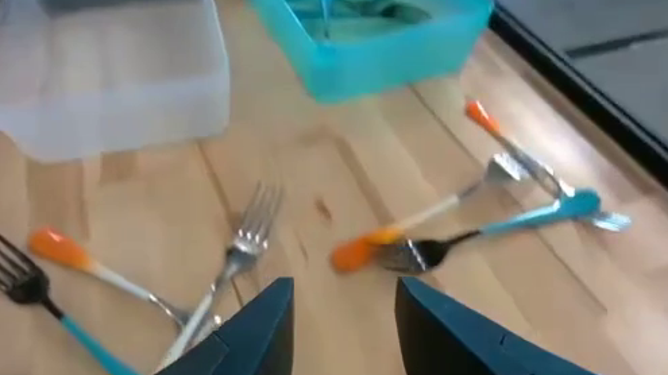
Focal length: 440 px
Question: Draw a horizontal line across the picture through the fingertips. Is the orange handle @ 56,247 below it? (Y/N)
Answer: N

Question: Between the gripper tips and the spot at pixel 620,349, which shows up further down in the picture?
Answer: the spot at pixel 620,349

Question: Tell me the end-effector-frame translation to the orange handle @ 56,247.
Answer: left by 19.8 cm, down by 7.2 cm, forward by 19.5 cm

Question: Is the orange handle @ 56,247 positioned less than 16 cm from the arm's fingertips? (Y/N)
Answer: N

